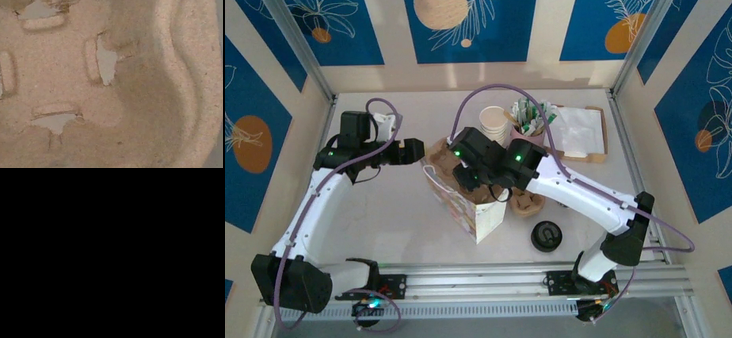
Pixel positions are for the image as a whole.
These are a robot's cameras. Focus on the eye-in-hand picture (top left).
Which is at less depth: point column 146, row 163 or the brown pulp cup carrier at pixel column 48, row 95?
point column 146, row 163

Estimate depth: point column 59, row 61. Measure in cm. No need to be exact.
13 centimetres

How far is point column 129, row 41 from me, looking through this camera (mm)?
114 millimetres

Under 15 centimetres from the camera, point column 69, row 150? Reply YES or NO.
YES

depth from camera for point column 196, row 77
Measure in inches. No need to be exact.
4 inches

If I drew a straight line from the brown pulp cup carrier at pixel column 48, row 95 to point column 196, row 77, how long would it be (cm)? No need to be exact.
6 centimetres

